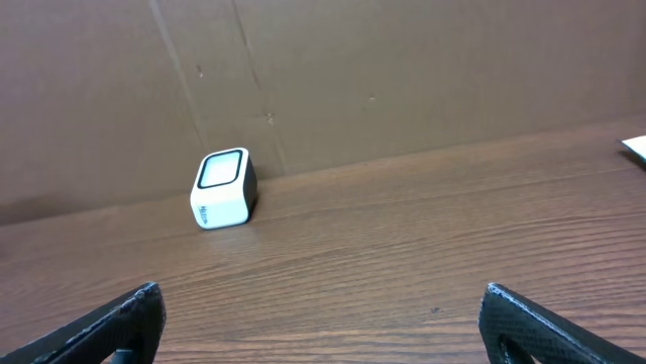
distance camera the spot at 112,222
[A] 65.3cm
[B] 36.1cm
A
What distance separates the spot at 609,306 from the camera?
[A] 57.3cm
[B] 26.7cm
B
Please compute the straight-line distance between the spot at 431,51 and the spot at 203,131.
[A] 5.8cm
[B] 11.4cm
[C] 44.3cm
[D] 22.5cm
C
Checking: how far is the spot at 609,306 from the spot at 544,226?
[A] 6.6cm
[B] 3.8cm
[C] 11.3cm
C
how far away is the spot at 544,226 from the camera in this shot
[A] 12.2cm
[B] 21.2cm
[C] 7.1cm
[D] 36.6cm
D
